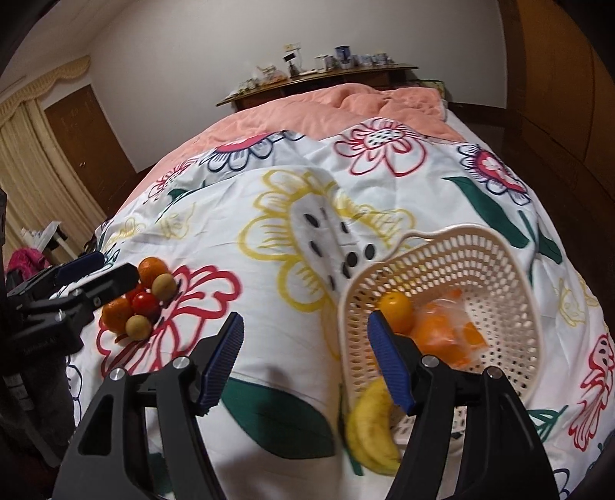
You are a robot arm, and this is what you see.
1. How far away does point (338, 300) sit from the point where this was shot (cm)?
22.5 centimeters or so.
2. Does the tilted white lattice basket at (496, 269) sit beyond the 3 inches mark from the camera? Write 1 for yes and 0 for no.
1
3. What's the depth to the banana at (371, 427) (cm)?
Roughly 12.9 centimeters.
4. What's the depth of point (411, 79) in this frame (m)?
About 1.914 meters.
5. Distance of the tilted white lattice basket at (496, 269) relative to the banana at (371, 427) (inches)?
It's about 6.5 inches.
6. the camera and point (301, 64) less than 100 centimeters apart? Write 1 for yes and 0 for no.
0
